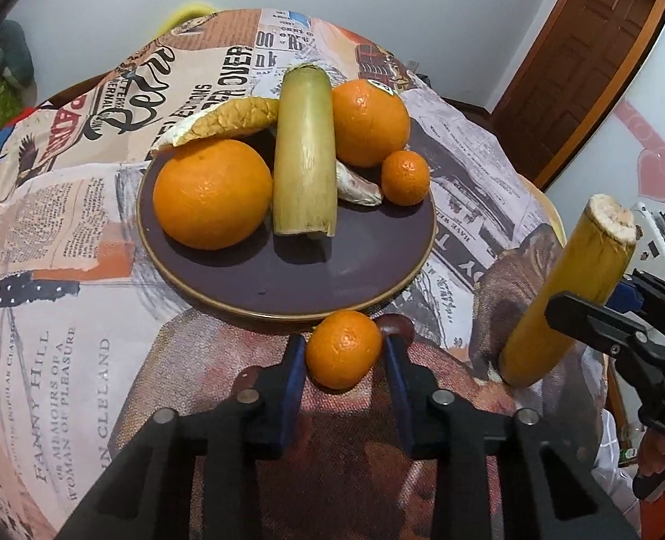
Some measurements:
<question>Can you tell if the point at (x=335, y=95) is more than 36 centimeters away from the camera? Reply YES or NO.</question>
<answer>NO.</answer>
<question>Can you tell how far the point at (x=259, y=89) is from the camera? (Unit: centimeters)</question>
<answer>Approx. 28.9 centimeters.</answer>
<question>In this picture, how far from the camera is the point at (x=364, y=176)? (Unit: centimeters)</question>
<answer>Approx. 19.5 centimeters.</answer>
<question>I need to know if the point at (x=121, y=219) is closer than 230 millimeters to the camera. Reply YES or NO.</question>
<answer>YES.</answer>
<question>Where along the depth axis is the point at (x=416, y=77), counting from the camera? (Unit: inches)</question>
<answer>Approx. 17.9 inches.</answer>
